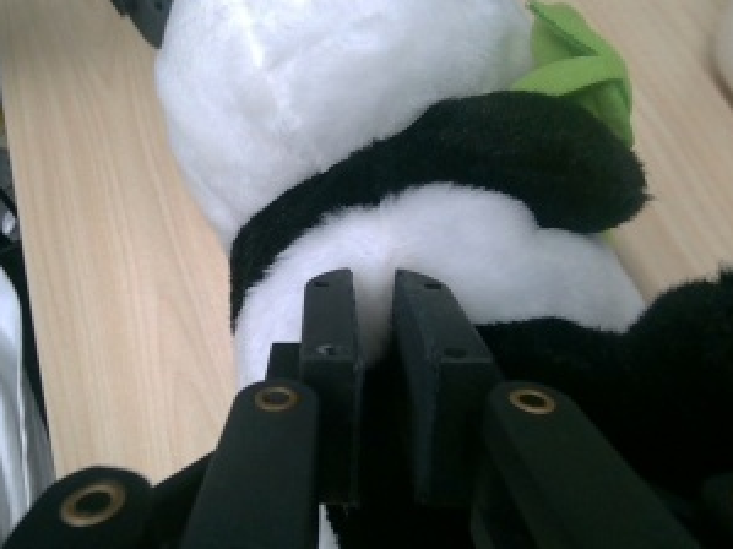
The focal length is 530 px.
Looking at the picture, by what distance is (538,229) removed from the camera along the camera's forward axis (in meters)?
0.12

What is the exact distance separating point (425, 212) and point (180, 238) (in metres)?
0.18

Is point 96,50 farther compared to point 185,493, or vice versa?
point 96,50

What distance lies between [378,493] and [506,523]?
0.089 ft

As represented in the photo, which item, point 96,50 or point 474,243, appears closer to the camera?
point 474,243

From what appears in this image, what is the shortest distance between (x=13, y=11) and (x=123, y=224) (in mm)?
194

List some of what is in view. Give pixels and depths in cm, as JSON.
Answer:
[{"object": "white plush", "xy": [462, 256], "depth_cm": 11.4}]

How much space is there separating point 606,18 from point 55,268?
0.31 meters

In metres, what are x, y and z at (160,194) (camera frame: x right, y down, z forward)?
(-0.108, -0.042, 0.272)

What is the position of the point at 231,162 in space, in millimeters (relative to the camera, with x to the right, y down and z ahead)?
(-40, -33, 156)

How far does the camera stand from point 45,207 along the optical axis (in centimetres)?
27.6

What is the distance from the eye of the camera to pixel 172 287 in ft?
0.83

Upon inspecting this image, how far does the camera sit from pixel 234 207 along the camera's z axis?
16.5 centimetres

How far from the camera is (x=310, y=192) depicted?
142 mm

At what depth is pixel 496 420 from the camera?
0.07m

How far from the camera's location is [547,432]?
6.4 cm

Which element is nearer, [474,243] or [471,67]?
[474,243]

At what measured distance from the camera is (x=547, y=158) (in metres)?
0.12
